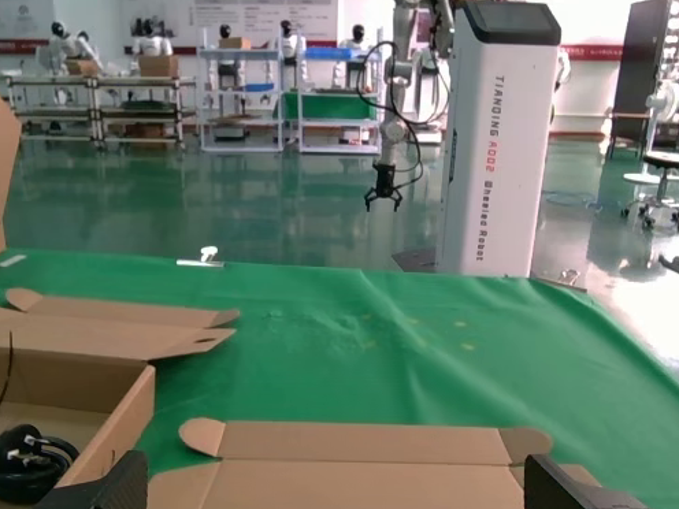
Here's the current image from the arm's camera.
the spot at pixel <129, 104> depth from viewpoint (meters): 5.3
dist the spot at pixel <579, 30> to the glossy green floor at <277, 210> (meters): 3.8
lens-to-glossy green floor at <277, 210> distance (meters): 3.7
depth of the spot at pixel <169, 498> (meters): 0.4
